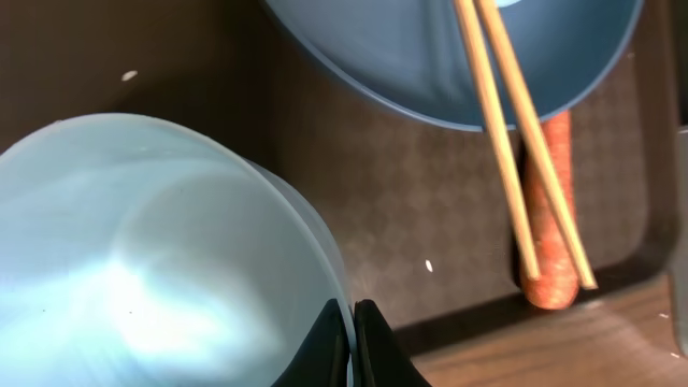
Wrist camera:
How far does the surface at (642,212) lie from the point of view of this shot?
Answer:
236 mm.
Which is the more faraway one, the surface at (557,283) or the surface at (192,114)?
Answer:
The surface at (557,283).
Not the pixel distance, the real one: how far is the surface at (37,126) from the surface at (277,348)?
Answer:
127 mm.
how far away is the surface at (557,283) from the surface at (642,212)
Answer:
113 mm.
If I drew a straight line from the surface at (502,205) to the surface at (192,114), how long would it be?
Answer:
169 mm.
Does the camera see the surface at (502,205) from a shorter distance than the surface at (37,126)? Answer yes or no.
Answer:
No.
